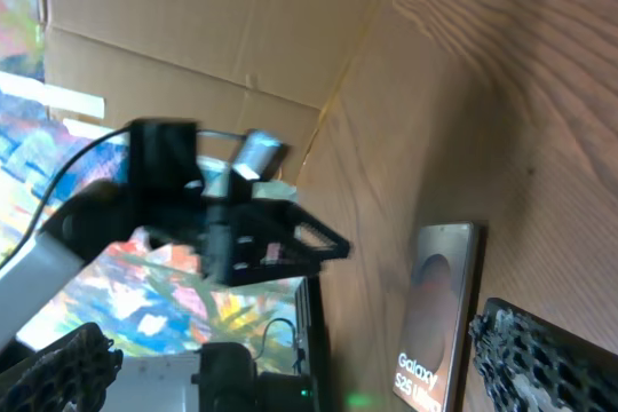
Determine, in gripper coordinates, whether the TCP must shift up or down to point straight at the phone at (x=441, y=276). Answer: down
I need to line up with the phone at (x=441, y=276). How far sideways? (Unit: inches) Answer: right 5.4
